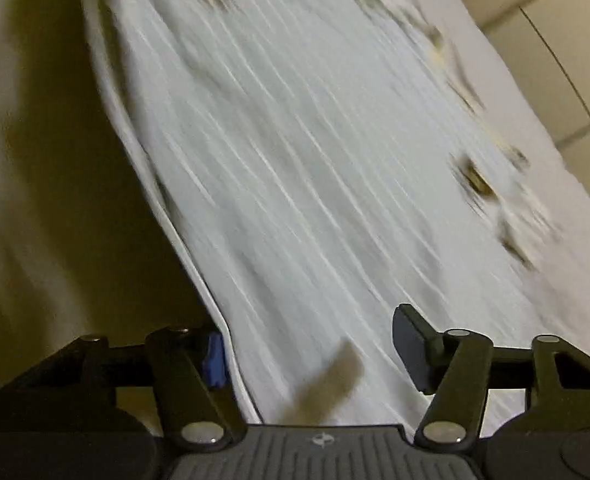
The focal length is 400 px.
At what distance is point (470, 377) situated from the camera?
0.238ft

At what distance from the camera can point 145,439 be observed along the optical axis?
0.178 feet

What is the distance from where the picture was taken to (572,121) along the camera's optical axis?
170.1 cm

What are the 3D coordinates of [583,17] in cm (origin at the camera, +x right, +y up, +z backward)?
(150.8, 116.6, -149.0)

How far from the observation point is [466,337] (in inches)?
3.62

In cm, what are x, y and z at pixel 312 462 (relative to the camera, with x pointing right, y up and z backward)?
(0.2, -3.2, -5.2)

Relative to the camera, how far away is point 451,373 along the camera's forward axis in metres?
0.075

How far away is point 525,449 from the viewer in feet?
0.156

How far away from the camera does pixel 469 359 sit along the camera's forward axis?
0.080m

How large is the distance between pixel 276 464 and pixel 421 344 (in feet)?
0.197

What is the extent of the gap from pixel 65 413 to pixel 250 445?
0.107 ft

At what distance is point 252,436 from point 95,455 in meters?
0.025

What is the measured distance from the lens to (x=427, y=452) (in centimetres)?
5.2

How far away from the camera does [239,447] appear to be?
0.055 metres

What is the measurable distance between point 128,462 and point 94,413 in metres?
0.014

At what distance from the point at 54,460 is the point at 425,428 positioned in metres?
0.058

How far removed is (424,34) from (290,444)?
537mm

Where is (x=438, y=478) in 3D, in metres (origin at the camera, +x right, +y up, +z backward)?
(0.019, -0.033, -0.046)
